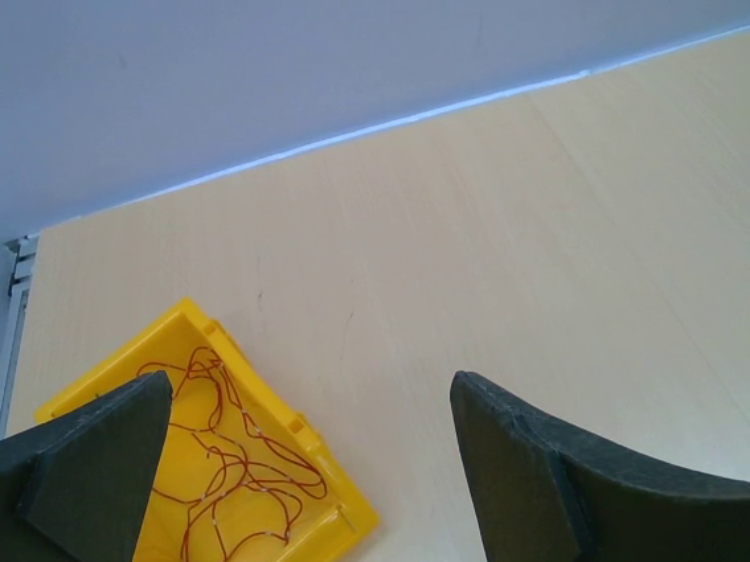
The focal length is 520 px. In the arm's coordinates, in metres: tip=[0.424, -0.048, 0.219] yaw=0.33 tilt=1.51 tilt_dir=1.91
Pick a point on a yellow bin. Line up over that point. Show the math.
Yellow bin: at (254, 508)
Spot straight below the gripper: (387, 540)
Error right in the picture ≈ -0.083 m
Error up in the picture ≈ 0.023 m
Picture right, in the arm's axes = (cos(yaw), sin(yaw)) = (cos(0.33), sin(0.33)) = (0.946, 0.324)
Picture up, in the arm's axes = (-sin(yaw), cos(yaw)) = (-0.324, 0.946)
Move = error right × picture right + error up × picture up = -0.083 × (0.946, 0.324) + 0.023 × (-0.324, 0.946) = (-0.086, -0.005) m
New position = tip + move = (0.424, -0.048) + (-0.086, -0.005) = (0.338, -0.053) m
Length of the move = √((-0.086)² + (-0.005)²) = 0.086 m
Already lined up (within 0.02 m)? 0.086 ≥ 0.02, so no
